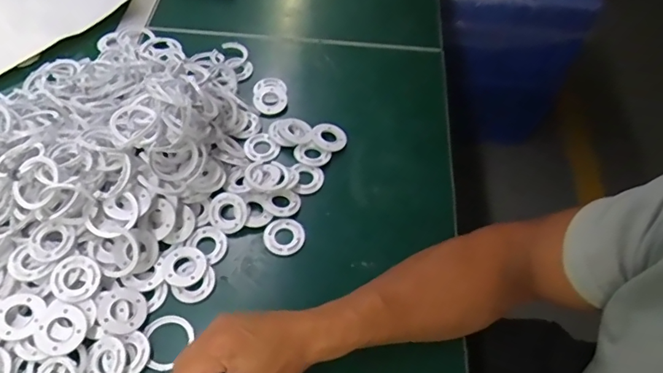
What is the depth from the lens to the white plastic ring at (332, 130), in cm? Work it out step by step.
Opposite edges: (311, 137), (347, 137)
Actual size parallel to the image plane ~ 4.4 cm
Size in the image = 347 - 311 = 36 px
Focal length ~ 470 px
Distance from the camera = focal length * actual size / size in the image = 470 * 4.4 / 36 = 57.4 cm
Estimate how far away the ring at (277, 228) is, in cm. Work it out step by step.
Opposite edges: (262, 237), (305, 237)
Actual size parallel to the image plane ~ 4.7 cm
Size in the image = 305 - 262 = 43 px
Distance from the camera = focal length * actual size / size in the image = 470 * 4.7 / 43 = 51.4 cm
